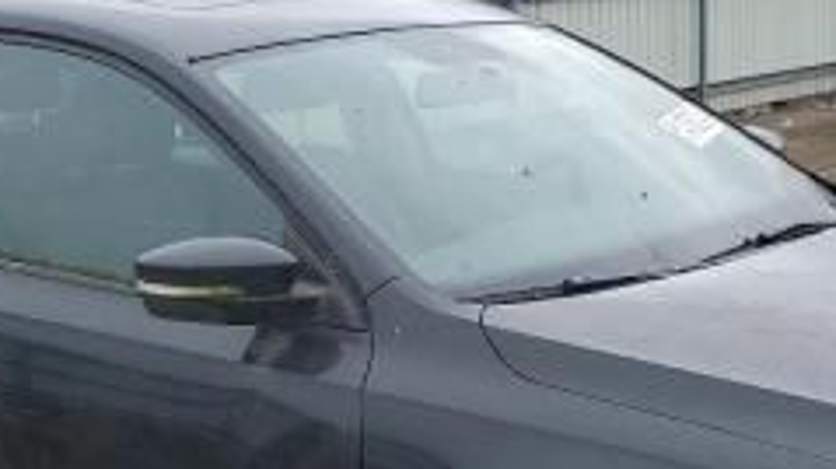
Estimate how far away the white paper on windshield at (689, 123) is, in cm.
423.4
